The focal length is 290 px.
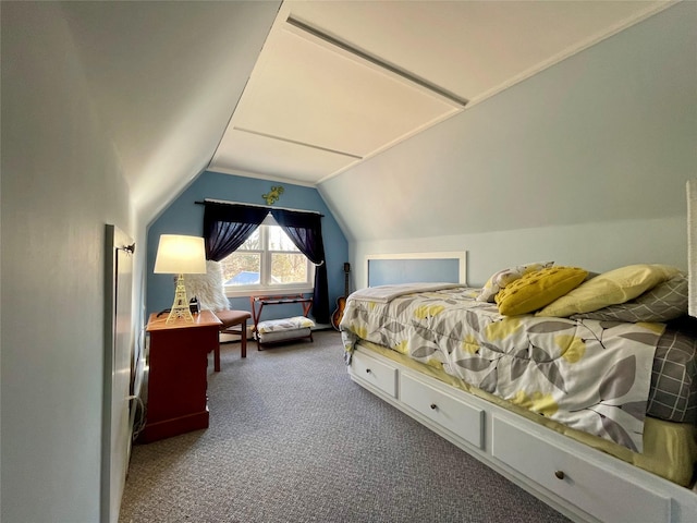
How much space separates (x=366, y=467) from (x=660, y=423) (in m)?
1.32

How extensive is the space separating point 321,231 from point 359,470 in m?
3.66

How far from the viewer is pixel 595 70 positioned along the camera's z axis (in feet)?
5.40

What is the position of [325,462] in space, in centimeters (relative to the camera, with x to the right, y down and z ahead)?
(-14, 116, 168)

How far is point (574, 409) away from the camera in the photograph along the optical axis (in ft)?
4.16

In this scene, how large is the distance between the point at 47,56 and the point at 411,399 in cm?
230

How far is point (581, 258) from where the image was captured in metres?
2.39

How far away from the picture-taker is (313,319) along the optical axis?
4.78 metres

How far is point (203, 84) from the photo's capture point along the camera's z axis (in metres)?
1.22

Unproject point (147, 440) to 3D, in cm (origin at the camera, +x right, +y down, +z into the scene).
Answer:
(-127, 113, 184)

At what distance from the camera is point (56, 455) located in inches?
20.7

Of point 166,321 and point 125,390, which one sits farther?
point 166,321

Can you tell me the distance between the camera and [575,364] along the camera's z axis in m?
1.29

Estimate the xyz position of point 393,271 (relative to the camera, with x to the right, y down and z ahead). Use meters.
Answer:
(0.66, 0.15, 4.27)

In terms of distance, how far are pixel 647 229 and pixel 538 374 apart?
155cm

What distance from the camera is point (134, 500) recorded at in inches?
55.1

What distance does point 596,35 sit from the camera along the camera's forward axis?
150 centimetres

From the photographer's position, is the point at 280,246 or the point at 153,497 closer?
the point at 153,497

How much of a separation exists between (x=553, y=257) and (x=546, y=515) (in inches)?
76.4

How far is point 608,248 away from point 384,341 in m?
1.86

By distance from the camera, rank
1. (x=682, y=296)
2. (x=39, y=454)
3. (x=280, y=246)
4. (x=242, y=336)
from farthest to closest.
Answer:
(x=280, y=246) > (x=242, y=336) > (x=682, y=296) > (x=39, y=454)

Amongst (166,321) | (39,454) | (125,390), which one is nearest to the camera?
(39,454)

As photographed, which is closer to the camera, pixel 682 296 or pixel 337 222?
pixel 682 296
